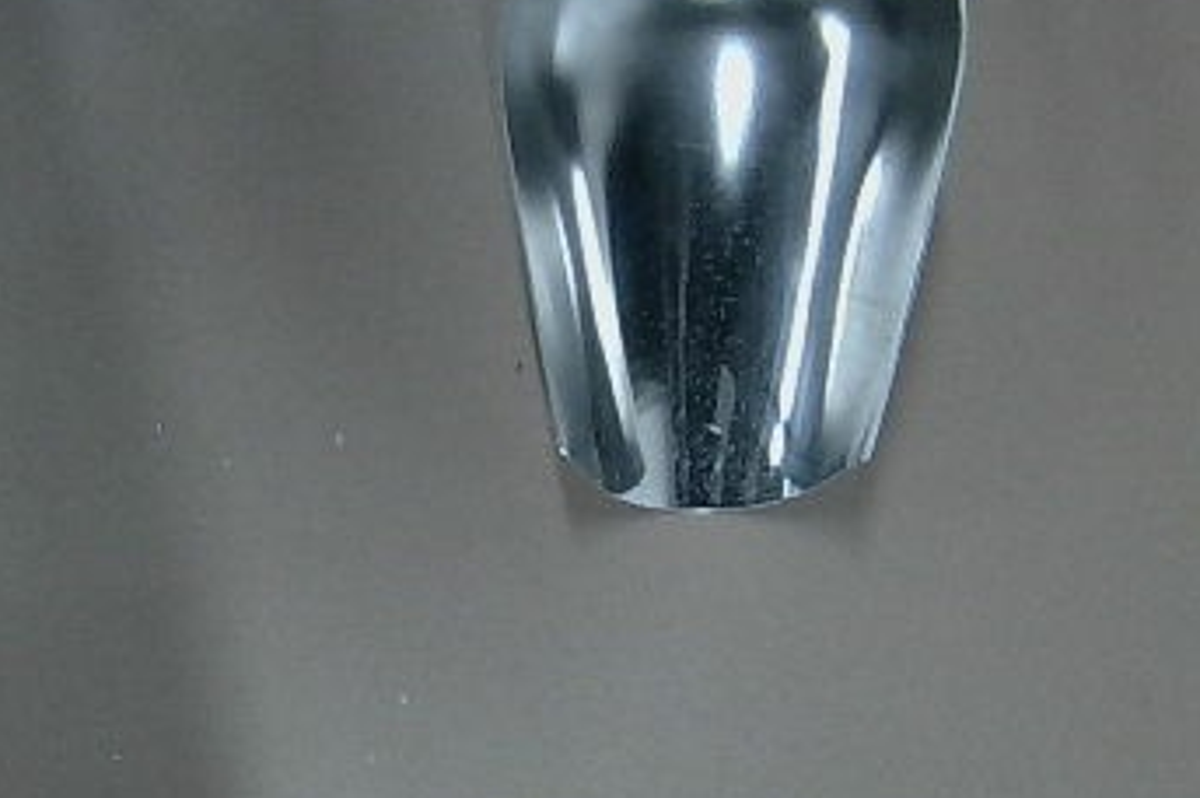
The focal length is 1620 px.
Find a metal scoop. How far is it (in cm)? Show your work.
Location: (736, 12)
Edge pixels: (503, 75), (938, 166)
Span in the image = sqrt((938 - 503)^2 + (166 - 75)^2) = 444 px
Actual span ≈ 9.4 cm
Distance = focal length * actual span / span in the image = 1620 * 9.4 / 444 = 34.3 cm
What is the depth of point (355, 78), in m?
0.379
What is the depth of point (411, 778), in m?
0.383
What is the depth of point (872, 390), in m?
0.353
